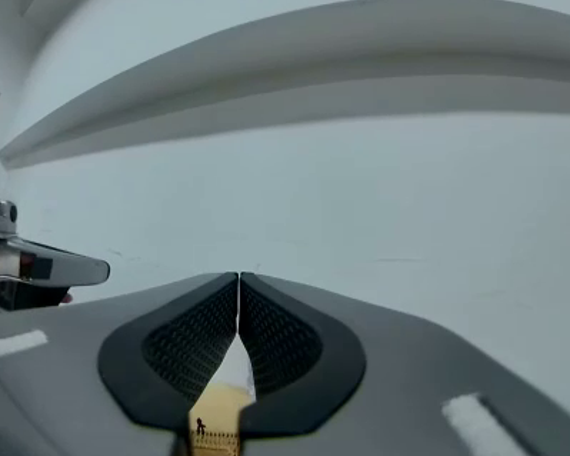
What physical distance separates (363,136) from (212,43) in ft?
1.221

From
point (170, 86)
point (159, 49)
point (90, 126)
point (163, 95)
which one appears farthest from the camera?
point (90, 126)

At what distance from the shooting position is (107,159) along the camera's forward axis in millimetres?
564

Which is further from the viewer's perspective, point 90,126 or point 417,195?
point 90,126

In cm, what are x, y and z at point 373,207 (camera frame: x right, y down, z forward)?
(16.3, -3.2, 39.7)

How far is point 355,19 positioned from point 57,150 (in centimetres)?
135.6

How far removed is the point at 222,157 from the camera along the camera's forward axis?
466 mm

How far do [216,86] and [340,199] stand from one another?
434 millimetres

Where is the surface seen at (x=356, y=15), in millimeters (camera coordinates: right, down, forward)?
(153, -365, 269)

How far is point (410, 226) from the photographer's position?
1.256 feet

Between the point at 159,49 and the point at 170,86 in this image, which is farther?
the point at 170,86

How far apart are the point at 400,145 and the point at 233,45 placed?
1.313ft

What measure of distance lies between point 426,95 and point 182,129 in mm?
603

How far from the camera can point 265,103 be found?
17.55 inches

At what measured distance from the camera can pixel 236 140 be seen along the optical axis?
1.505 ft

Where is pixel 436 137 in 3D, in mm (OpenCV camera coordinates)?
(306, -156, 370)

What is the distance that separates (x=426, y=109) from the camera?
1.221 feet

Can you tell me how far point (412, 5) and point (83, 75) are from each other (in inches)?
38.75

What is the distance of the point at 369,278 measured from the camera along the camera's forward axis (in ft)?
1.302

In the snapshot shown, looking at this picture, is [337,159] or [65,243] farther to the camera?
[65,243]

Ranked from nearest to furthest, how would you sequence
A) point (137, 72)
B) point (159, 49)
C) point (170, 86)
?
point (159, 49)
point (137, 72)
point (170, 86)

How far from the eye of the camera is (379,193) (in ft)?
1.297

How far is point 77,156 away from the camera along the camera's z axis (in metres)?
0.616
